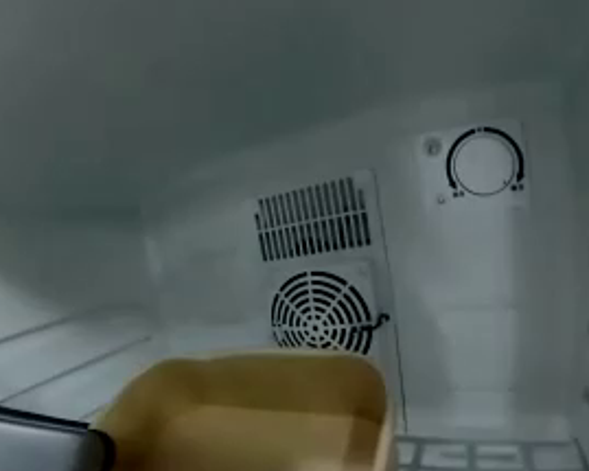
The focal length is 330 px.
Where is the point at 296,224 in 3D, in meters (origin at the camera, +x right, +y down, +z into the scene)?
(0.002, -0.008, 0.248)

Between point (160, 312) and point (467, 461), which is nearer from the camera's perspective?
point (467, 461)

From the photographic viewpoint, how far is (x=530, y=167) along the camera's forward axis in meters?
0.172

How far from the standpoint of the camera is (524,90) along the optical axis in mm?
168

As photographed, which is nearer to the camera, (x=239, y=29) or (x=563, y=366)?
(x=239, y=29)

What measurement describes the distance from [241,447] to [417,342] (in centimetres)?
13.6

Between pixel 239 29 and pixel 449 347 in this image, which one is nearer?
pixel 239 29

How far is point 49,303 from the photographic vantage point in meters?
0.226

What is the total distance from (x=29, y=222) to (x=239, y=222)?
165 millimetres

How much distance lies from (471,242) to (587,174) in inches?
3.01

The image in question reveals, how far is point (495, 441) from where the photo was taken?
0.172 meters

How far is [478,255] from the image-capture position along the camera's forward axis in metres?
0.189

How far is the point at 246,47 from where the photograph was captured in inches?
5.30

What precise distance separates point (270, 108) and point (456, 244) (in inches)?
5.42

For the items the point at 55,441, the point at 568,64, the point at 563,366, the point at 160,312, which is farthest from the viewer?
the point at 160,312

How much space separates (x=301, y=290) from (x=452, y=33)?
17.5 centimetres

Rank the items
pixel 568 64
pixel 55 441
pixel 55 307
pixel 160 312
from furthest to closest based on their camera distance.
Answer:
pixel 160 312
pixel 55 307
pixel 568 64
pixel 55 441

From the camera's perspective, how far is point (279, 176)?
9.87 inches

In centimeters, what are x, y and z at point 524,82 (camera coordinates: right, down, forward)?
(12.5, -9.3, 16.4)

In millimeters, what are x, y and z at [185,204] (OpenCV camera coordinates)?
(-96, -29, 294)

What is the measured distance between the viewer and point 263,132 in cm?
23.0

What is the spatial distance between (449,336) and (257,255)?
0.513 ft

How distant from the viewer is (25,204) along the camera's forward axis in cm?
21.9
